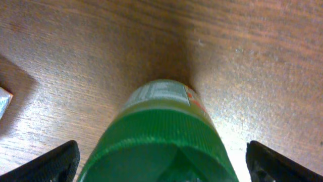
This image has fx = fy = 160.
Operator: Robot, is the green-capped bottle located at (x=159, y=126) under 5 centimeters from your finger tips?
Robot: Yes.
